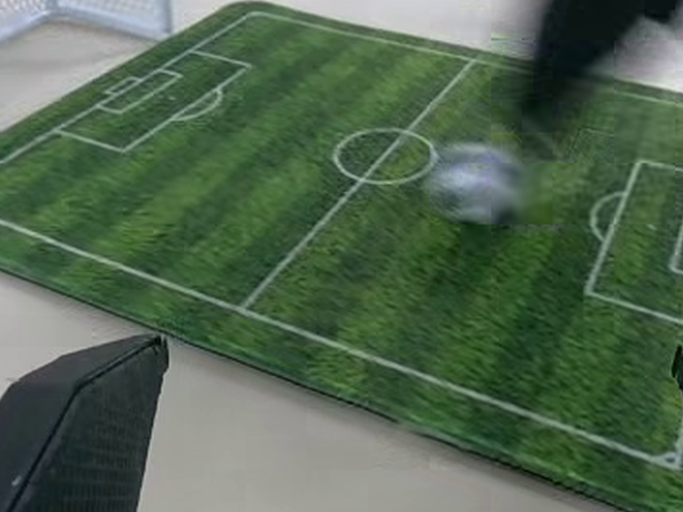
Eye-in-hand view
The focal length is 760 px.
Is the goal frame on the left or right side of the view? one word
Left
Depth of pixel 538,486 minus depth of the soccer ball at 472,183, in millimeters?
-82 millimeters
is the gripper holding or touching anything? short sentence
No, the gripper at the bottom edge doesn't appear to be holding anything.
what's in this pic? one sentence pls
A wrist-camera view of a green mat printed like a soccer field on a pale surface, with a blurry white and bluish ball on it, part of a white goal frame at top left, and dark gripper parts at the edges.
